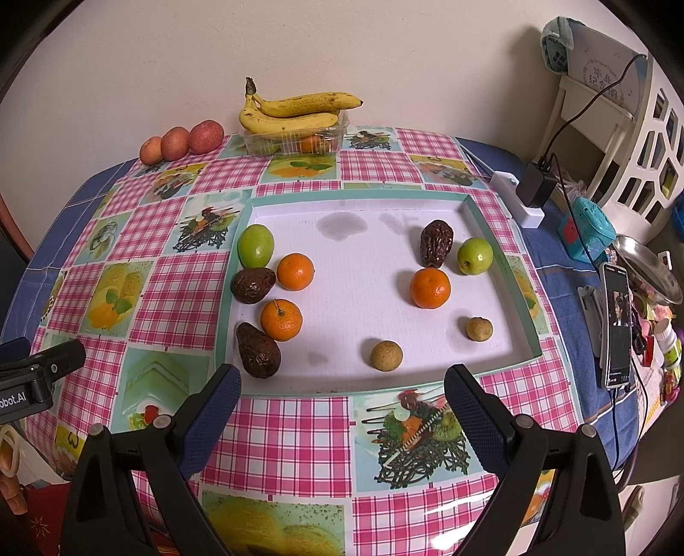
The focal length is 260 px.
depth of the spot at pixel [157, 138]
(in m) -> 0.409 m
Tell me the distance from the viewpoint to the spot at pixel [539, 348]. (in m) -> 0.192 m
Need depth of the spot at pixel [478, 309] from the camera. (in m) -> 0.244 m
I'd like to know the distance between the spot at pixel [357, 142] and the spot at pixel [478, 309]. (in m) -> 0.379 m
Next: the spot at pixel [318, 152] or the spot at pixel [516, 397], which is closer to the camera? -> the spot at pixel [516, 397]
